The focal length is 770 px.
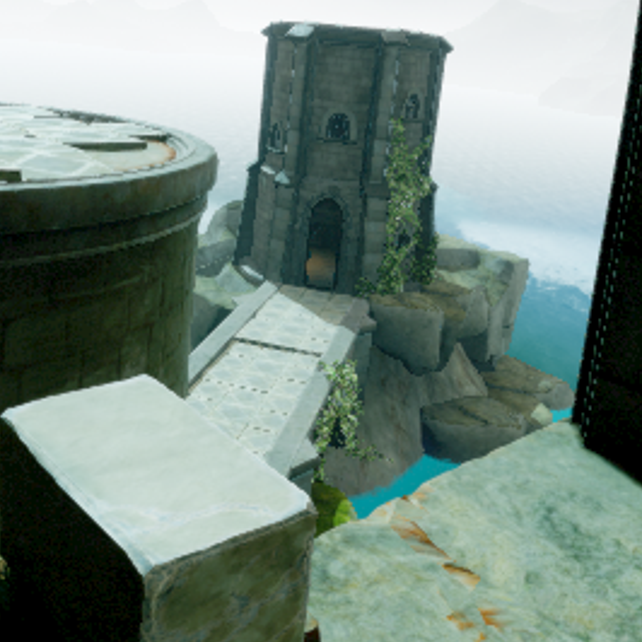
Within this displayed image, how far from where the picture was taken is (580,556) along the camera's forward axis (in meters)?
2.33

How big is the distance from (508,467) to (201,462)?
1.42 meters

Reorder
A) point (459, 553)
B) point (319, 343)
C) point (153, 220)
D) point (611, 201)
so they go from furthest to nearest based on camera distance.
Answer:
point (319, 343) → point (153, 220) → point (611, 201) → point (459, 553)

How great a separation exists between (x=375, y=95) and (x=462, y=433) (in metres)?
12.4

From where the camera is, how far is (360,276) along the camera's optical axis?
28.9 m

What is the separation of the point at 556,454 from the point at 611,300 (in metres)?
0.56

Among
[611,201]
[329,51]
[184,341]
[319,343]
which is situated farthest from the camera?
[329,51]

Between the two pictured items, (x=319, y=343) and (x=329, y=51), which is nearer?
(x=319, y=343)

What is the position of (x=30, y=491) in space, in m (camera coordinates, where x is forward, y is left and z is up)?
(1.53, 0.56, -0.31)

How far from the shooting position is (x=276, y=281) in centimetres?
2959

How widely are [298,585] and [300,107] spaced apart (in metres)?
27.6

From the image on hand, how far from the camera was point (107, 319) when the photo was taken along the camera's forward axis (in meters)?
5.95

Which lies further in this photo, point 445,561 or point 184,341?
point 184,341

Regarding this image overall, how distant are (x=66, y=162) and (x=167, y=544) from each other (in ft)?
17.3

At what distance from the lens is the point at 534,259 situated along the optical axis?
260 feet

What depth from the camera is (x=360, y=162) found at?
28.4 metres

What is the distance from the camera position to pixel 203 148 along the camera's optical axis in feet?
24.3

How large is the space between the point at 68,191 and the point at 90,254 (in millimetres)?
553

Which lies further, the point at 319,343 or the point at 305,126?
the point at 305,126

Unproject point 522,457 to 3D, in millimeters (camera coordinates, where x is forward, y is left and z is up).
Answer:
(2743, -666, -430)

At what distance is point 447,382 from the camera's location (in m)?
31.0

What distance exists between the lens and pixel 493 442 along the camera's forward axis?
2876cm

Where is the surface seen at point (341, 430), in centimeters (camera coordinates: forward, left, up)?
(2601, -58, -333)
